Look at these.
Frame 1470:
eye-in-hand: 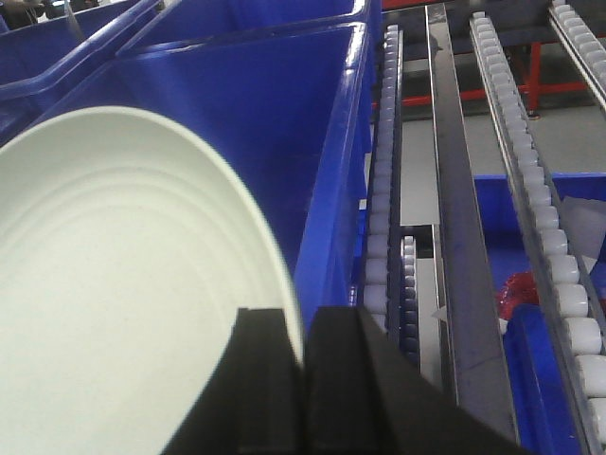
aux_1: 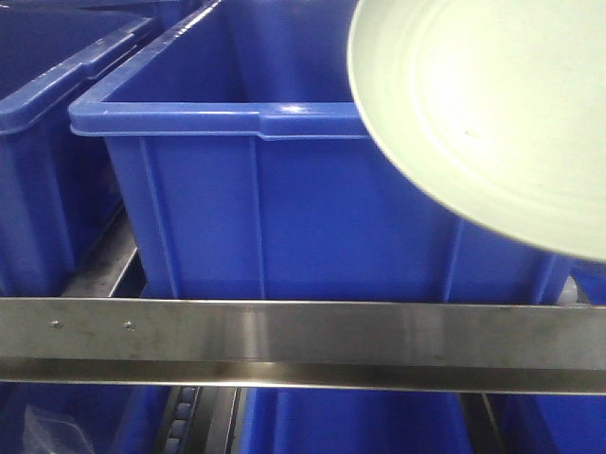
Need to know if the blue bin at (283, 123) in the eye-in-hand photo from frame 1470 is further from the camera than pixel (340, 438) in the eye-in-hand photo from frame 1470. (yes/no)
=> Yes
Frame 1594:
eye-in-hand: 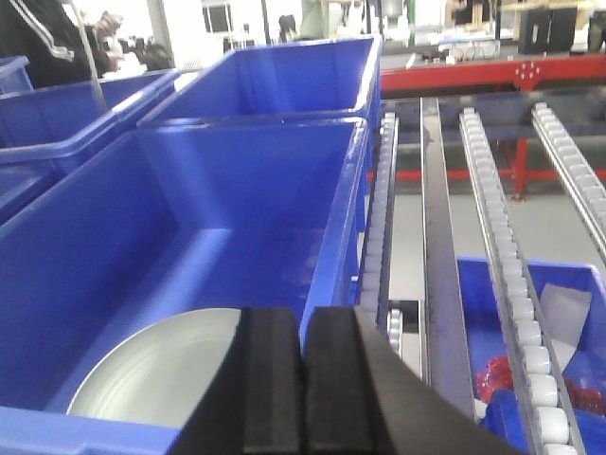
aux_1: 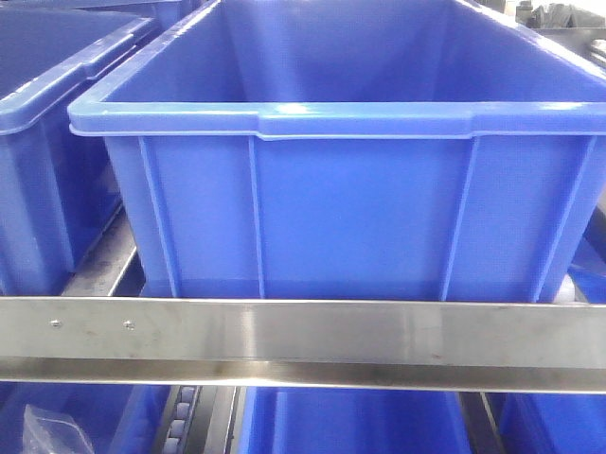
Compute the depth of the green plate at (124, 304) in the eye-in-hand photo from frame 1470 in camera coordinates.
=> Approximately 18.7 cm
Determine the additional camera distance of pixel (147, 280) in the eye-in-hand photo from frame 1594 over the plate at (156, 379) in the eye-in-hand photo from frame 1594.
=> Approximately 21.3 cm
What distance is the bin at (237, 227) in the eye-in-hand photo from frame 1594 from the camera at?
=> Approximately 73.8 cm
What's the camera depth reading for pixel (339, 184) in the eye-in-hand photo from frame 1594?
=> Approximately 47.0 cm
